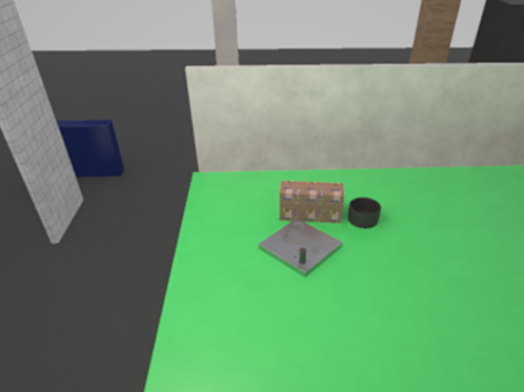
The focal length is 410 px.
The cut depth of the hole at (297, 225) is 0.01 m.
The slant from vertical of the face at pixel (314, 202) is 0 deg.
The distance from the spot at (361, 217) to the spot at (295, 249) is 0.18 m.
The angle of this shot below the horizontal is 33 deg.
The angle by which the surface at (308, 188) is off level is 1 deg.
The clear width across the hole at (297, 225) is 0.03 m.
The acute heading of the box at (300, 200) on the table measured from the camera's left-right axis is 6 deg.
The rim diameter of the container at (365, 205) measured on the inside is 0.07 m.
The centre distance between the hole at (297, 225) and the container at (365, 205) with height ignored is 0.17 m.
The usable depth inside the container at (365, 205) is 0.04 m.
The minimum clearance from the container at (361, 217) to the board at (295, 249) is 0.08 m.
